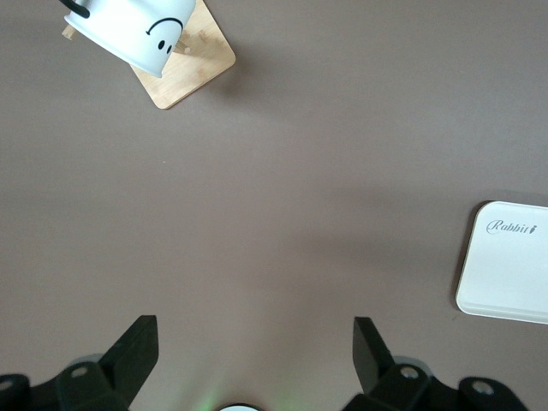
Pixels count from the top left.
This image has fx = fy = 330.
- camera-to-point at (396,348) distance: 658 mm.
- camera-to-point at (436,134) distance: 573 mm.
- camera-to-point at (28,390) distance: 101 mm.
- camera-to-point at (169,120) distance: 585 mm.
